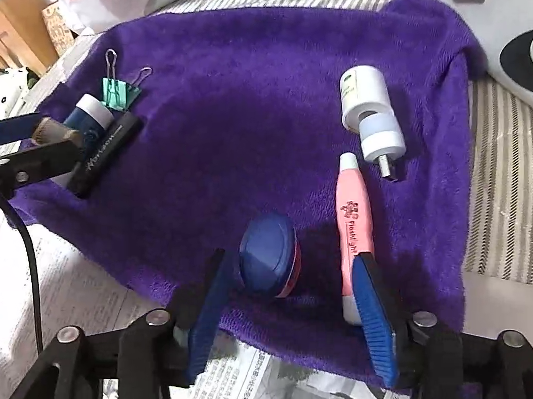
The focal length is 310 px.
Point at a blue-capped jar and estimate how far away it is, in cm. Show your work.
Position in the image: (270, 255)
Edge pixels: (269, 213), (269, 296)
Span in pixels = 296 - 213 = 83 px
Actual span: about 3.5 cm
Distance from the camera = focal length * actual span / span in pixels = 310 * 3.5 / 83 = 13.1 cm
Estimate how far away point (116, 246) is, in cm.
17.5
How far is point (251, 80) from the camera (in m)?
0.223
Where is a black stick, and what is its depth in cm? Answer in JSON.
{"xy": [108, 152], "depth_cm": 20.7}
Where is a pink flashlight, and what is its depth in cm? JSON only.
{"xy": [354, 220], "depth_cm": 14.6}
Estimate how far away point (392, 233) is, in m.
0.151
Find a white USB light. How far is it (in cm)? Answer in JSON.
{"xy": [371, 119], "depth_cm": 15.9}
